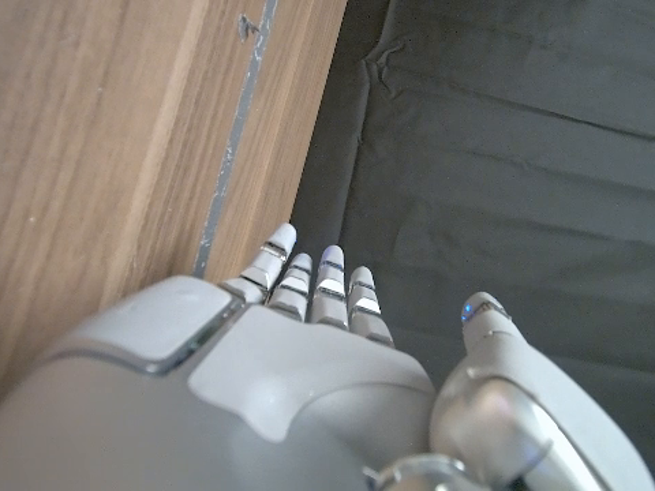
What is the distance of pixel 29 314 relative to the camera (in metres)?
0.12

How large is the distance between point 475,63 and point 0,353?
61.8cm

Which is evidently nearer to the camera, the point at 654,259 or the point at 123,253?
the point at 123,253

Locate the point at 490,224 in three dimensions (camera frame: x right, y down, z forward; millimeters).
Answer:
(292, -34, 513)

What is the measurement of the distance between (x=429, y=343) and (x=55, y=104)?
0.53m

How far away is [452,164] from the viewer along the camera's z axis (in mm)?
507

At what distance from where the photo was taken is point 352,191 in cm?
50.7

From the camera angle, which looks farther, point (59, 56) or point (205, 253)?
point (205, 253)

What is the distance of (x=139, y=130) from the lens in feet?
0.48

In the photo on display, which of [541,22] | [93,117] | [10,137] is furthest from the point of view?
[541,22]

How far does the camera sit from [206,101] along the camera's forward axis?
191mm

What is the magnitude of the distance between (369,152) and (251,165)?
10.97 inches

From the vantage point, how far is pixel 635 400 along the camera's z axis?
541 mm

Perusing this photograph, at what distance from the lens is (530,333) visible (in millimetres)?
525

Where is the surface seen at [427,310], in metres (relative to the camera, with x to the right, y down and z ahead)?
(0.180, 0.107, 0.518)

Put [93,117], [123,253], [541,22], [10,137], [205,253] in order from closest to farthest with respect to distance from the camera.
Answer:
1. [10,137]
2. [93,117]
3. [123,253]
4. [205,253]
5. [541,22]

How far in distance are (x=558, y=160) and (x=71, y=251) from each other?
653 mm

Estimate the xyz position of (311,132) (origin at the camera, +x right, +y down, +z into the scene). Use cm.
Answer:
(-2.1, -16.3, 48.8)

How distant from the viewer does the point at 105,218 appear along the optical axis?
0.452 ft

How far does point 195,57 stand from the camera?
17.2 cm

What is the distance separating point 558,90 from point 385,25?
0.32 metres

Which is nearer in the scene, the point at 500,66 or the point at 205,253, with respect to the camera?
the point at 205,253

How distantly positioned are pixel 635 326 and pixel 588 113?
0.39 m
